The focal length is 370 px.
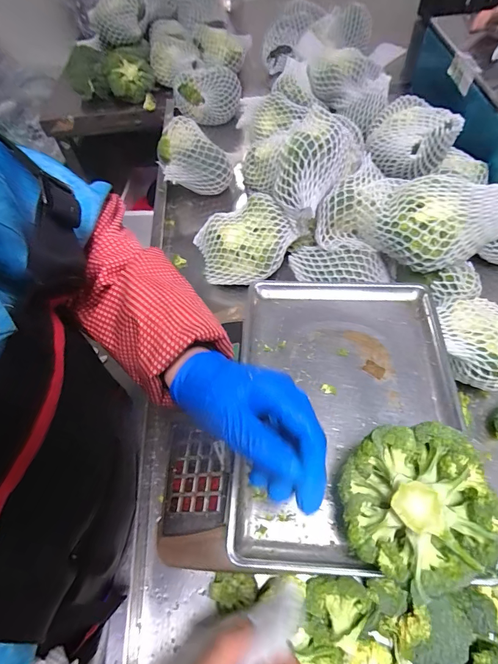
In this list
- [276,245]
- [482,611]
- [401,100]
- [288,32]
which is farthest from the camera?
[288,32]

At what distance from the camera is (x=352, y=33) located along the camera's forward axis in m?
1.032

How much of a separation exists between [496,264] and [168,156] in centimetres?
65.8

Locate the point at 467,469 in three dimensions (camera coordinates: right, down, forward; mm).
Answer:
(170, 107, 286)

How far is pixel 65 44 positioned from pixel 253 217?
126.9 centimetres

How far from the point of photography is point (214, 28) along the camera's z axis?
1.006 m

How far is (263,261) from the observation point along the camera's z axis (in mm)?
598

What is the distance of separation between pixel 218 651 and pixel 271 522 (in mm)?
118

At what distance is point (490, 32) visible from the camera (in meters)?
0.751

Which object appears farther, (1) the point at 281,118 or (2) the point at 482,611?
(1) the point at 281,118

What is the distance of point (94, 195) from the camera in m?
0.331

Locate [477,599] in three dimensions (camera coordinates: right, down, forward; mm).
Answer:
(228, 267, 368)

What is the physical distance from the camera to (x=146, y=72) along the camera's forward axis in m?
0.990

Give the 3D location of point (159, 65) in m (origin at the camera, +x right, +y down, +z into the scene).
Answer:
(-0.245, -0.731, 1.010)

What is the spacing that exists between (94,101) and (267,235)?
2.690 feet

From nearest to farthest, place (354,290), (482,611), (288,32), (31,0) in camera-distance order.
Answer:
(482,611) → (354,290) → (288,32) → (31,0)

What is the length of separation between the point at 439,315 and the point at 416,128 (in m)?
0.269

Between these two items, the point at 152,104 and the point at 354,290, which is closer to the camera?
the point at 354,290

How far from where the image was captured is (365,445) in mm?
322

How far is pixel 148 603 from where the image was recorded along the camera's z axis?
42.3 cm

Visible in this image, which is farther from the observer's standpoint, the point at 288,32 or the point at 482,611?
the point at 288,32

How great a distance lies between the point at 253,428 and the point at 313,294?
0.986 ft

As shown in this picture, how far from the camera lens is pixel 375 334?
474 millimetres
